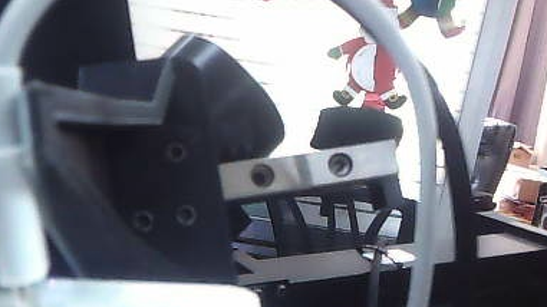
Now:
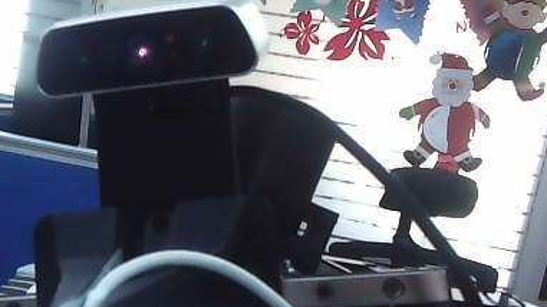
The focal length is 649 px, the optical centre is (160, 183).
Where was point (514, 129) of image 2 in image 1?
[437, 67]
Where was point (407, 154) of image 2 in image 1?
[335, 94]
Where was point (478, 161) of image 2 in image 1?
[403, 99]
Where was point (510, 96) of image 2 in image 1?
[433, 34]
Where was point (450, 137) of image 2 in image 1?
[376, 75]
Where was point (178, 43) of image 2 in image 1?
moved
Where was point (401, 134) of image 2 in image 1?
[330, 74]
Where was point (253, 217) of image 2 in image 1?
moved
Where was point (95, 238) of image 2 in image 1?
moved
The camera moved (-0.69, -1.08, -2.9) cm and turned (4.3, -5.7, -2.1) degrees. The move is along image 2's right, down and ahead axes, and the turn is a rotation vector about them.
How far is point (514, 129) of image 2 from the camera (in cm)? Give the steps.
Same point in image 1: (437, 67)
Lens distortion: small
Corrected for the turn = (437, 67) rotated by (-4.3, 5.7, 2.1) degrees = (517, 124)
Disparity in y = 124 - 129 = -5 px, too small to triangulate
Depth ≈ 165.4 cm
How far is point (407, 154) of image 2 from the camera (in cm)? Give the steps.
Same point in image 1: (335, 94)
Lens distortion: small
Corrected for the turn = (335, 94) rotated by (-4.3, 5.7, 2.1) degrees = (407, 149)
Disparity in y = 149 - 154 = -5 px, too small to triangulate
Depth ≈ 169.0 cm
